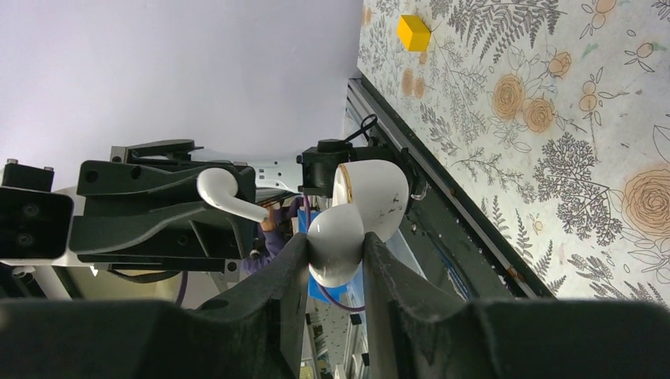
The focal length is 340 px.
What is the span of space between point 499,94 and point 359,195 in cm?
24.3

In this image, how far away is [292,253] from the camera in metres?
0.110

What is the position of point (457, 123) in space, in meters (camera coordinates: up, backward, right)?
(0.079, -0.386, 0.135)

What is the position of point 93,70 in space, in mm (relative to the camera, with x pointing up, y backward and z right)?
(245, -674, -488)

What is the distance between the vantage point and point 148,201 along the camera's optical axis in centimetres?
20.3

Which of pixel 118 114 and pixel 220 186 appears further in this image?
pixel 118 114

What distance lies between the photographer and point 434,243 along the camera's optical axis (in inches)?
17.86

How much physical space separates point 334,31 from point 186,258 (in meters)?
0.651

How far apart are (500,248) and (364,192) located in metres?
0.249

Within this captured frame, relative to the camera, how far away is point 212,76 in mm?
726

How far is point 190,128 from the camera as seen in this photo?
2.572ft

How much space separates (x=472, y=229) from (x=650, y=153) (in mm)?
192

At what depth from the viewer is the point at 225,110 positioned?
2.548 feet

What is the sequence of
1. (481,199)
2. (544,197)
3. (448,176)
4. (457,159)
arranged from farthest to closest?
(448,176) → (457,159) → (481,199) → (544,197)

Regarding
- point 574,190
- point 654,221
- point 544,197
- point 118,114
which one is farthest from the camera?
point 118,114

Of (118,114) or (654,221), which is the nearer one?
(654,221)

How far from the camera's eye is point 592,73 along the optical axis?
0.227 metres

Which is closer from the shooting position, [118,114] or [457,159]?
[457,159]

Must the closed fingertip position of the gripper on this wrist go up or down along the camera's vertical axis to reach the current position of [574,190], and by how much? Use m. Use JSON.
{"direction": "up", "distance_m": 0.020}

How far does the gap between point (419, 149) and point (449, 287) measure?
19.1 centimetres

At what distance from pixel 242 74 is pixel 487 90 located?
55.9 cm

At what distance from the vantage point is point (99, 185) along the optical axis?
0.197 m

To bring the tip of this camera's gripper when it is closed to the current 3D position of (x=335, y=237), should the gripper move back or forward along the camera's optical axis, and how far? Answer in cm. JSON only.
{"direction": "back", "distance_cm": 2.4}

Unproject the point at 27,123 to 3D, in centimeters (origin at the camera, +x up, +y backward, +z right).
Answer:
(14.6, -70.8, -65.1)

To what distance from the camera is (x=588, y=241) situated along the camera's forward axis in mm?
239

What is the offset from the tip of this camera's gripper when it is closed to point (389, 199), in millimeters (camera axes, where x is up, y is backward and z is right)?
(16, 1, 23)

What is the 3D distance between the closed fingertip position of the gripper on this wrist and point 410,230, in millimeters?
383
